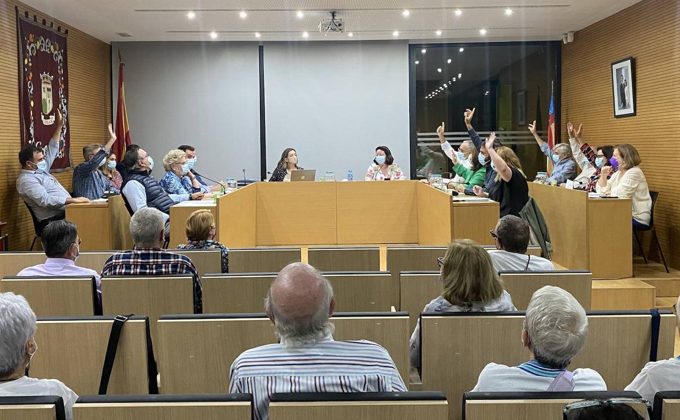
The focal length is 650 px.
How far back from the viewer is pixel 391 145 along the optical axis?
36.5 feet

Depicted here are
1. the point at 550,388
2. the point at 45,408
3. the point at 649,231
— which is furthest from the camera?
the point at 649,231

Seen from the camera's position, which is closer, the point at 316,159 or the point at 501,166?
the point at 501,166

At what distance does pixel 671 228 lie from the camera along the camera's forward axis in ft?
24.3

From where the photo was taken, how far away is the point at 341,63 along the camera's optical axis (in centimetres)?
1103

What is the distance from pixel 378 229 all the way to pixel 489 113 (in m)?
3.88

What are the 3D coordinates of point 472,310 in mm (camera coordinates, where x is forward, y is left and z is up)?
(2688, -546, -413)

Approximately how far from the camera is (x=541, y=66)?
11031 mm

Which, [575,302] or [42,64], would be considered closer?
[575,302]

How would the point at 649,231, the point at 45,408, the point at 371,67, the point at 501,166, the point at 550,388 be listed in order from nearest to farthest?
the point at 45,408, the point at 550,388, the point at 501,166, the point at 649,231, the point at 371,67

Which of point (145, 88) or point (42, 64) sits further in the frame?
point (145, 88)

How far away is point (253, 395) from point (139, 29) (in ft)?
28.3

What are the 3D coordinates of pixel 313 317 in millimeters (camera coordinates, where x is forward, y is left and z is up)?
(1884, 78, -310)

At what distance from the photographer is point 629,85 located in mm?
8281

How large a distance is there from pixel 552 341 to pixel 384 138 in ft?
30.7

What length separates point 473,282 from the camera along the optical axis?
2703 mm

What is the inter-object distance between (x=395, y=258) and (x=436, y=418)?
104 inches

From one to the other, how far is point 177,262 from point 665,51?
6414 mm

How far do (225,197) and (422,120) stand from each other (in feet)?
18.7

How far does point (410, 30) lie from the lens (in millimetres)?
9859

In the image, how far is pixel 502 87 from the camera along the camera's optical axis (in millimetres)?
11195

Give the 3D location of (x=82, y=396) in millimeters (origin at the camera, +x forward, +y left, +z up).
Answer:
(1551, 612, -443)

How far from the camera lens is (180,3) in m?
7.66
